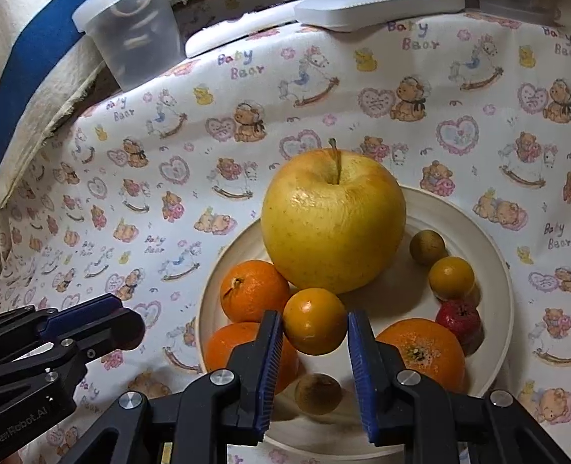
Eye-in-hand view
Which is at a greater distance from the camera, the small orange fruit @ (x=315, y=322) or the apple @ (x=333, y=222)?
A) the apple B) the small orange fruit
A
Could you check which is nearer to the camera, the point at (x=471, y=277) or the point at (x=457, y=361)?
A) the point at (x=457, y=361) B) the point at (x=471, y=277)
A
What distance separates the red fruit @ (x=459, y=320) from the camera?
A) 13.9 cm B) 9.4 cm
A
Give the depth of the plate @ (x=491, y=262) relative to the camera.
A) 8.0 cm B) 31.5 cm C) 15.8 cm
C
